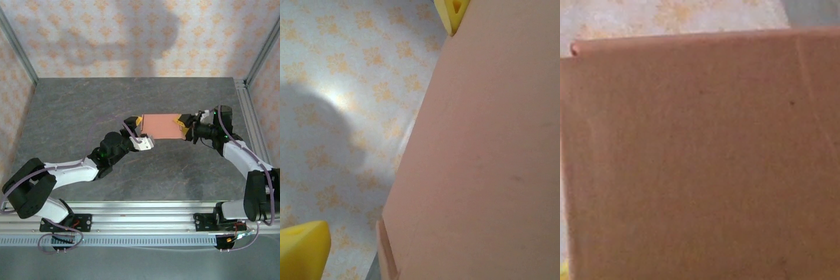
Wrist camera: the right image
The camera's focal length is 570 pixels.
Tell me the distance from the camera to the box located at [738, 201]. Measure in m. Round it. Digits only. 0.07
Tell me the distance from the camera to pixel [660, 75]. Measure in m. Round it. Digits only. 0.06
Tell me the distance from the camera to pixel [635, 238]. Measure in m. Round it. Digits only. 0.07
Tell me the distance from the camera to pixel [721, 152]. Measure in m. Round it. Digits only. 0.07
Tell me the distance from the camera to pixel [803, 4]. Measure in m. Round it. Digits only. 0.69
